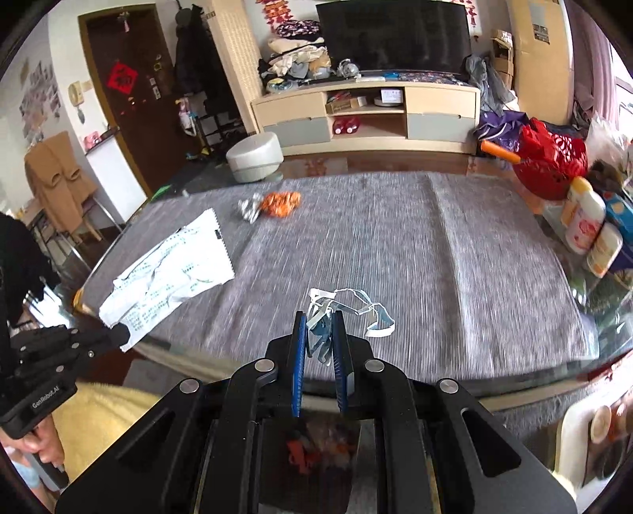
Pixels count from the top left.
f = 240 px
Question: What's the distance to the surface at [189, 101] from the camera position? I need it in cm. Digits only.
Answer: 167.8

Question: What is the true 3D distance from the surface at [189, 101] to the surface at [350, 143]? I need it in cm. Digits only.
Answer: 157.5

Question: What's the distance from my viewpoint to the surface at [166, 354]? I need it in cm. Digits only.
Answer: 27.7

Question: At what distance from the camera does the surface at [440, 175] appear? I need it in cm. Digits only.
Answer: 42.7

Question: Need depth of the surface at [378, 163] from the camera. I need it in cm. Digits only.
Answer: 134.0

